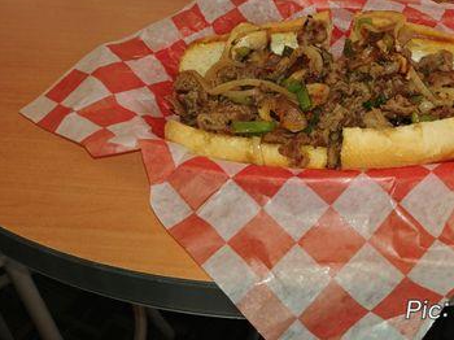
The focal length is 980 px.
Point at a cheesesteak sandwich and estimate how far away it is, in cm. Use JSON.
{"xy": [335, 95], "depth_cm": 70.3}
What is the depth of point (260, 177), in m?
0.625
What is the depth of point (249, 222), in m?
0.613
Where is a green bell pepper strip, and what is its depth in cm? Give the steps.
Pixel: (252, 127)
Endpoints: (231, 127), (275, 126)
Apparent span = sqrt((275 - 231)**2 + (127 - 126)**2) = 44 px
Actual span ~ 3.1 cm
Distance from the camera = focal length * actual span / apparent span = 980 * 3.1 / 44 = 69.0 cm
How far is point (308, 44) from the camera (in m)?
0.730
